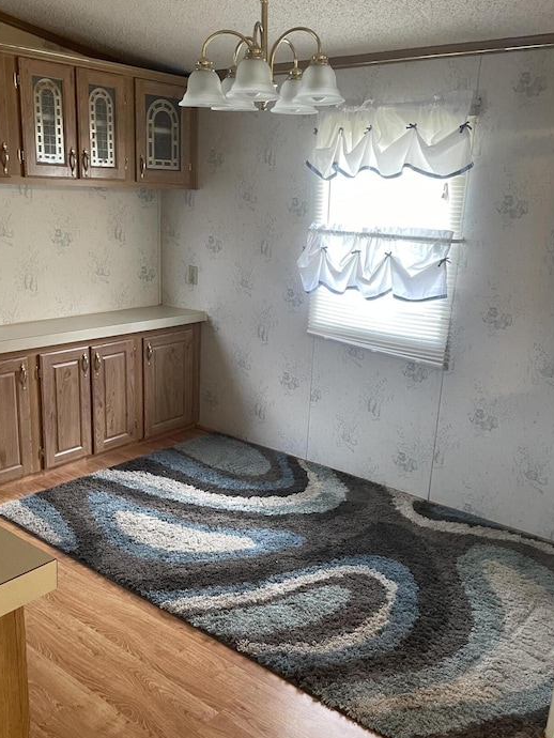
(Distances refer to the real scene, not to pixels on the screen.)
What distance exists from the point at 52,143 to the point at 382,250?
1.81m

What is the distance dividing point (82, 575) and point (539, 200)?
2.60m

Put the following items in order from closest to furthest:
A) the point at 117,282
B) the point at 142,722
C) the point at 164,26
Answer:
the point at 142,722, the point at 164,26, the point at 117,282

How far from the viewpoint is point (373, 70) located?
3.52 metres

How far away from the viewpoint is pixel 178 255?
15.0 feet

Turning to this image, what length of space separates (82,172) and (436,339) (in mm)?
2104

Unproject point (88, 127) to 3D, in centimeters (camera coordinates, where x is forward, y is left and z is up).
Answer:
(369, 103, 131)

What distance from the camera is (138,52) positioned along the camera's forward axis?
12.9 feet

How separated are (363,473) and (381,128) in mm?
1872

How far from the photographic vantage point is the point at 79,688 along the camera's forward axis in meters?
2.21

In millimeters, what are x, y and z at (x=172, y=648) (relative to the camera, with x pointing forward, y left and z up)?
(2420, 375, -1006)

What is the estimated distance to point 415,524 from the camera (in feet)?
11.2

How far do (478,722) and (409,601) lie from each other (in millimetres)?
642

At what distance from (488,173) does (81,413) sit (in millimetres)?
2500

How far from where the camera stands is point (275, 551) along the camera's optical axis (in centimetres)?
307

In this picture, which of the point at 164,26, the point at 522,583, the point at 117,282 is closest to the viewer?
the point at 522,583

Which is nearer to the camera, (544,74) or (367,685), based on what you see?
(367,685)

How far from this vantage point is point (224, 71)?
408 cm

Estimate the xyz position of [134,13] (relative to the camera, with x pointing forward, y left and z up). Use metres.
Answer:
(3.33, 0.70, 1.73)

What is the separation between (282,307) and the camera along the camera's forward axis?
411 centimetres

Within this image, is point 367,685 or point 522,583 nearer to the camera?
point 367,685

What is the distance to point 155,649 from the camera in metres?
2.41

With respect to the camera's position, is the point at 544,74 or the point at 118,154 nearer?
the point at 544,74
